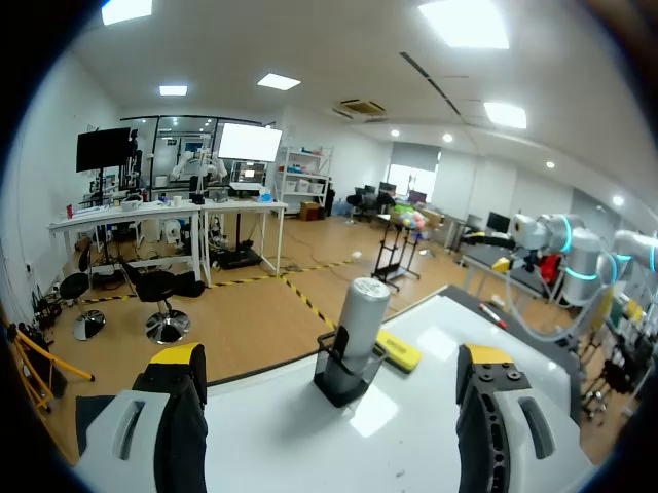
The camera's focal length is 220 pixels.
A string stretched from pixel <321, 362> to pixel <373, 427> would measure 0.13 m.
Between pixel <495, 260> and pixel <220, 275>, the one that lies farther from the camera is pixel <220, 275>.
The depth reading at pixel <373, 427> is 0.24 m.
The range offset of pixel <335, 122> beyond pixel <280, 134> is 2.65 m.
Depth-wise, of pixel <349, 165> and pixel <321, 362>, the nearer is pixel <321, 362>.
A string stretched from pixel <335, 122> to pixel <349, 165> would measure 1.18 m.
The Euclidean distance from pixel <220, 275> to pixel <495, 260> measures 2.54 m.
